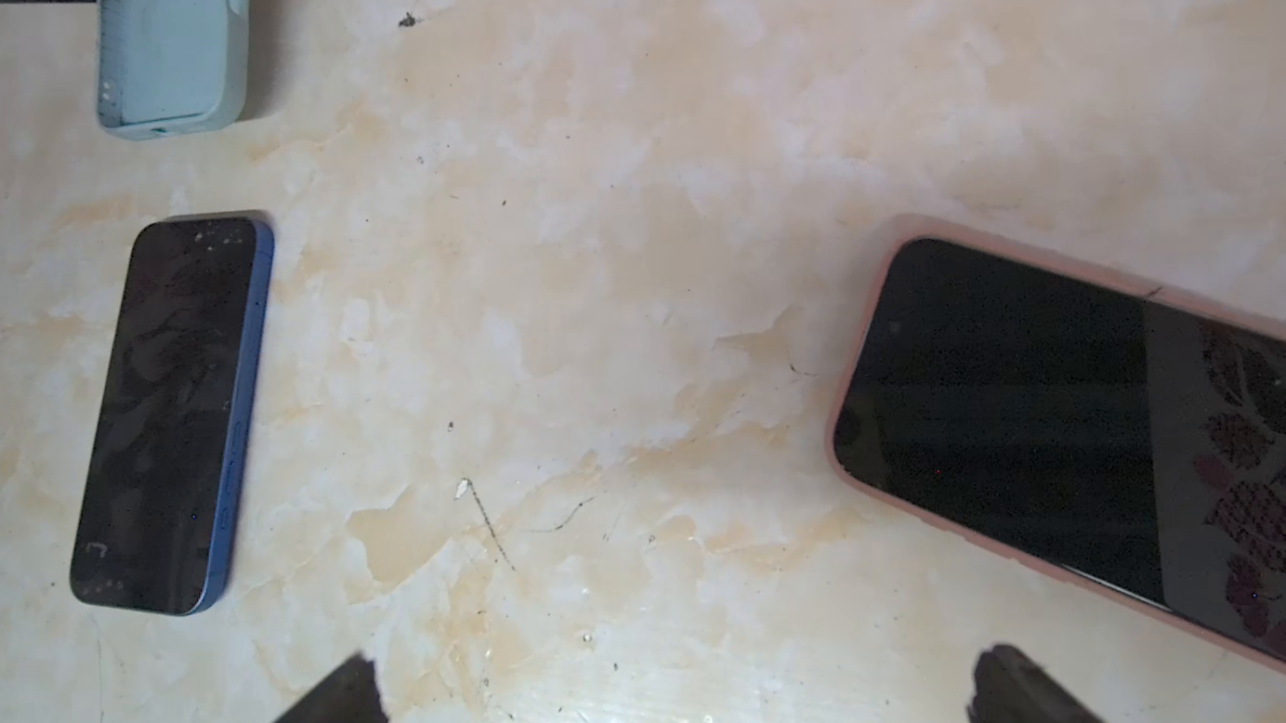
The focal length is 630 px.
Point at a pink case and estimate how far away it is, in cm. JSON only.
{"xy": [1182, 475], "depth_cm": 15.8}
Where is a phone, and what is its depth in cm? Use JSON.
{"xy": [174, 417], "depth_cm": 25.0}
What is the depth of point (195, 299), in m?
0.258
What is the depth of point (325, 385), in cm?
24.3
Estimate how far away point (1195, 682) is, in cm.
15.8
